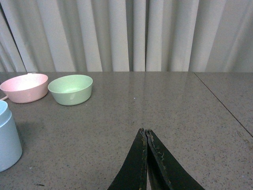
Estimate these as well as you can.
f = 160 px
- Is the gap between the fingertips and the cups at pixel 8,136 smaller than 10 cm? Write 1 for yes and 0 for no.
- 0
